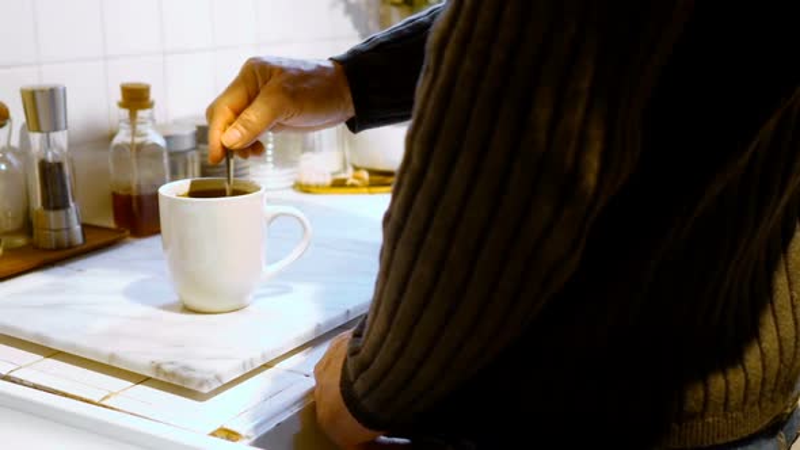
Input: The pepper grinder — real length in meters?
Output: Around 0.15 m, longest side.
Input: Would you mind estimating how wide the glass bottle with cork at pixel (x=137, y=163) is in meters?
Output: roughly 0.06 m
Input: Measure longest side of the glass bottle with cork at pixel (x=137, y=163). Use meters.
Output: around 0.15 m
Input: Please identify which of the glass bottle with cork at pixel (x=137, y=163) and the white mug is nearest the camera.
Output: The white mug is closest.
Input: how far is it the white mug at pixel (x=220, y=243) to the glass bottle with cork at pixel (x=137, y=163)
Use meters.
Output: ~0.29 m
